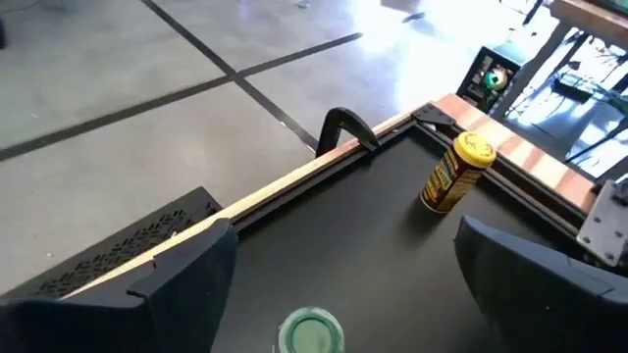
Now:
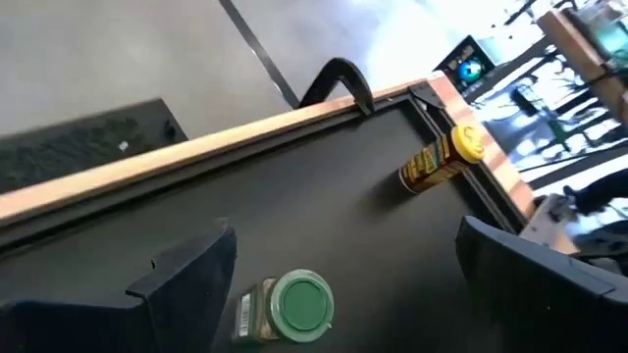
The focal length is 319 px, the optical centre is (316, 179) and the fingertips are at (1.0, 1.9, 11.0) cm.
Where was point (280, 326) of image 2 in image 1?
out of view
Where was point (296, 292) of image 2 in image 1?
[303, 329]
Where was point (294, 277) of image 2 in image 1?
[300, 314]
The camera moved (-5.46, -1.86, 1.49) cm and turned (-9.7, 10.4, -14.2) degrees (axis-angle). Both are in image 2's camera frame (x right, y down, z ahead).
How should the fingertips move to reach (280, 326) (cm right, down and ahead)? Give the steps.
Match in image 1: out of view, so can't triangulate
Depth: about 19.4 cm
Right of the camera = (x - centre x) * depth / focal length = (280 - 316) * 19.4 / 319 = -2.2 cm
Down from the camera = (y - centre y) * depth / focal length = (326 - 179) * 19.4 / 319 = 8.9 cm
From the fingertips = (right, down, depth) - fingertips = (-2.2, 8.9, 19.4) - (1.0, 1.9, 11.0) = (-3.2, 7.0, 8.4) cm
Between the fingers? no
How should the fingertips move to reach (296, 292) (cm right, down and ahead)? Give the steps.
Match in image 1: (303, 329)
Lens distortion: small
Without the rotation = (303, 329) rotated by (9.7, -10.4, 14.2) degrees = (218, 257)
Disparity in x = 218 - 296 = -78 px
Pixels from centre = 218 - 316 = -98 px
Depth = (focal length * move right - pixels from centre * move ahead) / disparity = (319 * (-5.46) - (-98) * 1.49) / (-78) = (-1741.74 - (-146.02)) / (-78) = -1595.72 / (-78) = 20.5 cm
Right of the camera = (x - centre x) * depth / focal length = (296 - 316) * 20.5 / 319 = -1.3 cm
Down from the camera = (y - centre y) * depth / focal length = (292 - 179) * 20.5 / 319 = 7.3 cm
From the fingertips = (right, down, depth) - fingertips = (-1.3, 7.3, 20.5) - (1.0, 1.9, 11.0) = (-2.3, 5.4, 9.5) cm
Between the fingers? no
